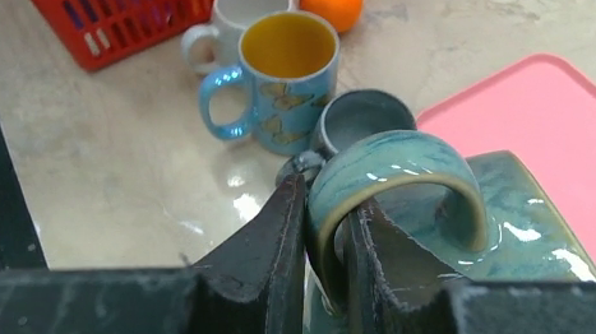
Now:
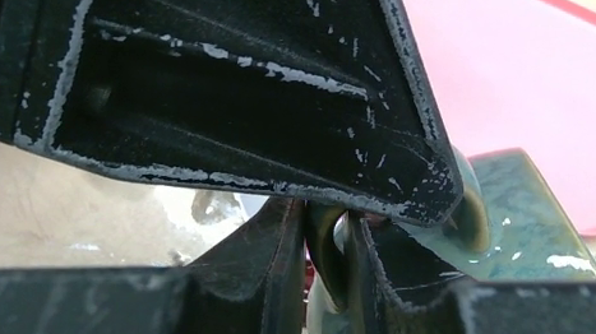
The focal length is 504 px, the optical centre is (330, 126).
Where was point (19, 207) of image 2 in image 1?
[152, 175]
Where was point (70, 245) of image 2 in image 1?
[181, 221]
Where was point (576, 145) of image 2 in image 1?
out of view
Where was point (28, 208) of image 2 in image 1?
[159, 179]
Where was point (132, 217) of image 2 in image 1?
[236, 217]
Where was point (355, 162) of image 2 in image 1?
moved
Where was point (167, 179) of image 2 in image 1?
moved
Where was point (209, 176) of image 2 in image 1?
moved
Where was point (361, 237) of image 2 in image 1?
on the gripper
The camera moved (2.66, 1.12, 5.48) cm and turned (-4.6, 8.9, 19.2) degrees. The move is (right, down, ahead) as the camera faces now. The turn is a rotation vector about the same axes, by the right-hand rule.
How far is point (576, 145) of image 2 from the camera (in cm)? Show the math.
Same point in image 1: out of view, so can't triangulate
Depth by eye ≈ 41.1 cm
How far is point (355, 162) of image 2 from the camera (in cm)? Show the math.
Same point in image 1: it moved, so can't triangulate
Depth by eye ≈ 9.7 cm
